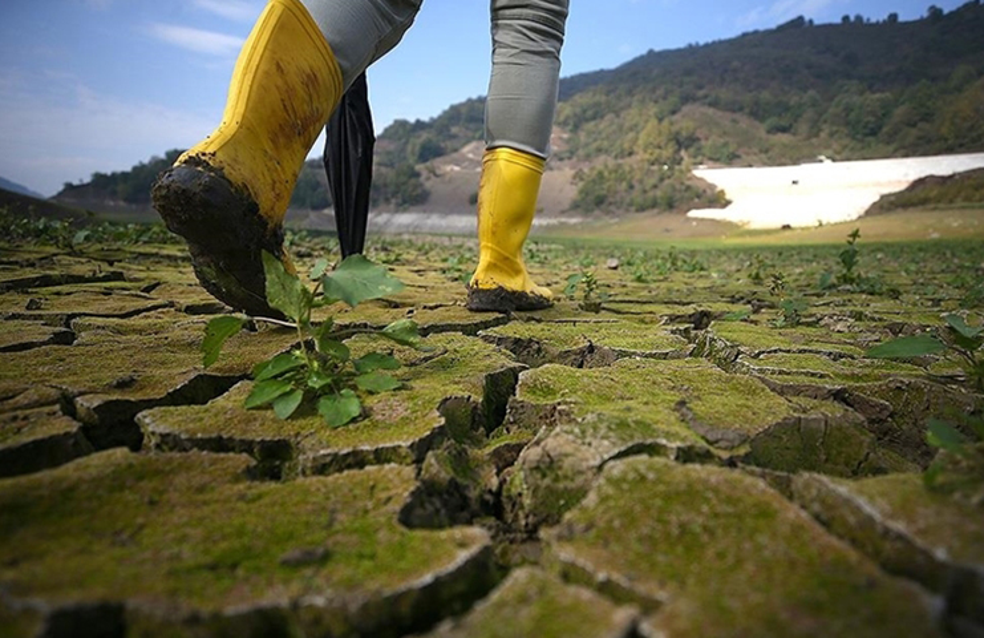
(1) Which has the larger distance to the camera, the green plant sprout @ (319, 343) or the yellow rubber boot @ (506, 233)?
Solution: the yellow rubber boot
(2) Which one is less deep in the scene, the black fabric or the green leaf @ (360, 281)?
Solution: the green leaf
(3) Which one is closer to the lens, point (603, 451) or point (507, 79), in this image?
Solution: point (603, 451)
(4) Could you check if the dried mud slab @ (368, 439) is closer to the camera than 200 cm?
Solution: yes
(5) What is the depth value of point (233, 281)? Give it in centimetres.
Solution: 94.6 cm
